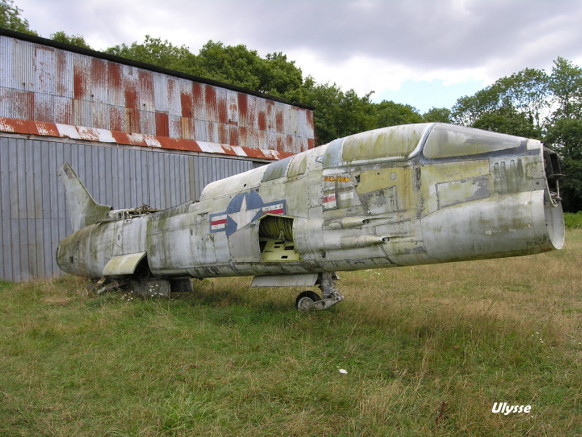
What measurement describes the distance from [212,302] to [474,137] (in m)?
6.50

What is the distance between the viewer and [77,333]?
715cm

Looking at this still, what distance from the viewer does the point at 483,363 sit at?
5117 mm

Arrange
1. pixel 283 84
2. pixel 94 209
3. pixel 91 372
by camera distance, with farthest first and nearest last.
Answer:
pixel 283 84 > pixel 94 209 > pixel 91 372

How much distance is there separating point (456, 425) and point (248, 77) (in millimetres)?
36016

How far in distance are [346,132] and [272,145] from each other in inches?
719

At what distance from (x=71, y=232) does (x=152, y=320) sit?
9485mm

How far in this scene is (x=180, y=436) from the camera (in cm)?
367

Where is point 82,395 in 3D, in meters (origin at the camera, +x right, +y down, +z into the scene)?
(-2.34, 1.98, 4.62)

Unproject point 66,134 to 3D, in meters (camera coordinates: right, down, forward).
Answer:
(-8.13, -3.03, 14.91)

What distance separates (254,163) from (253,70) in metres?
20.4

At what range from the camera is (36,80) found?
575 inches

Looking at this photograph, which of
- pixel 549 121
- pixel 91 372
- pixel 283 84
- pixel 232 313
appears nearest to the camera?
pixel 91 372

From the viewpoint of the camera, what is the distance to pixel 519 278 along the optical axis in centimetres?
1160

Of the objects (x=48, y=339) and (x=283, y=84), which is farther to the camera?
(x=283, y=84)

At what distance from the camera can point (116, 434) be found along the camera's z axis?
148 inches

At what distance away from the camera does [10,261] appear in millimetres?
14086

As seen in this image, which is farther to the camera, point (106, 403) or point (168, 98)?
point (168, 98)

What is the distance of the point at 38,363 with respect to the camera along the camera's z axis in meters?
5.67

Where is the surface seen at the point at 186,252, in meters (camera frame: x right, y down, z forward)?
(-2.27, 0.75, 8.98)

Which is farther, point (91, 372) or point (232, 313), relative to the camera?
point (232, 313)

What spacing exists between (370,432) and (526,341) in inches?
129

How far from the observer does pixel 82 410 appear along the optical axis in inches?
167
